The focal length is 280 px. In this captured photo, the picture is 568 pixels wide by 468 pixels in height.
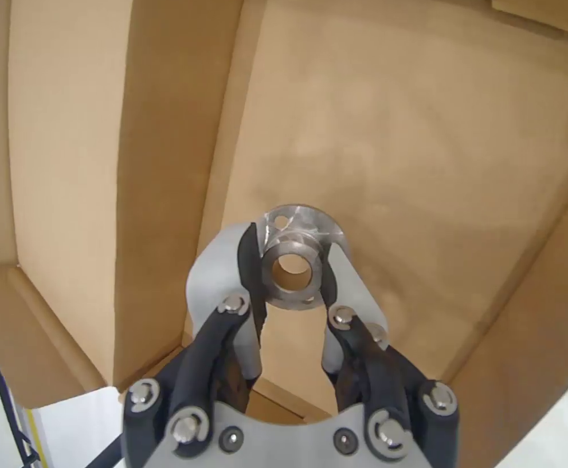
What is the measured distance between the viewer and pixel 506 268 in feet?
0.46

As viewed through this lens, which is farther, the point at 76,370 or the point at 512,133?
the point at 76,370

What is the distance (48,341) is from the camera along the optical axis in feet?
0.61

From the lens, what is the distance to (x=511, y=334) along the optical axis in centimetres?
13.2

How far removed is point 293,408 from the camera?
201 mm

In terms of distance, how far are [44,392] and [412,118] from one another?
27.2 cm

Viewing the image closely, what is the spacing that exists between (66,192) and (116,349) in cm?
10.3

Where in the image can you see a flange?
(308, 222)

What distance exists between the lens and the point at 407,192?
0.488ft

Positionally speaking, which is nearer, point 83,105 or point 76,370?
point 83,105

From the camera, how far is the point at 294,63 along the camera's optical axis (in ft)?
0.50

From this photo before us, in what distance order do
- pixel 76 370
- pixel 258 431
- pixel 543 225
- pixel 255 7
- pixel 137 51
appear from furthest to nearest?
pixel 76 370, pixel 255 7, pixel 543 225, pixel 137 51, pixel 258 431

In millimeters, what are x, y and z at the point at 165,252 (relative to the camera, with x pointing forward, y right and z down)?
(170, -74, 11)

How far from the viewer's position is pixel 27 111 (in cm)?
17.5

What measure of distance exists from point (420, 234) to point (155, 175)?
145 mm

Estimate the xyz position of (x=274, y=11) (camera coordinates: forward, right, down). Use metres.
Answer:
(0.150, -0.005, -0.120)

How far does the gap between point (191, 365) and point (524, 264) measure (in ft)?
0.54

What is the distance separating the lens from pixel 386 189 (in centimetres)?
15.1
